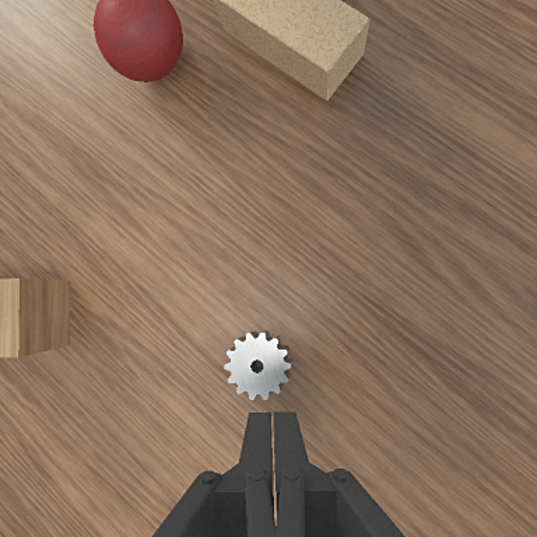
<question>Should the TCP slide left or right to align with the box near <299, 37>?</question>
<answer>right</answer>
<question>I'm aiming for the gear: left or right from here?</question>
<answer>left</answer>
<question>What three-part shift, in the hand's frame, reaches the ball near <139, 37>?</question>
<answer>left by 8.0 cm, up by 19.8 cm, forward by 9.5 cm</answer>
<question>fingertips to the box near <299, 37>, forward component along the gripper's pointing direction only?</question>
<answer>9.5 cm</answer>
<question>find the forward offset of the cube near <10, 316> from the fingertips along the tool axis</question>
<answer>7.4 cm</answer>
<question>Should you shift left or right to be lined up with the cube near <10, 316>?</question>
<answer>left</answer>
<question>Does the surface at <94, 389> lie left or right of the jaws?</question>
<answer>left</answer>
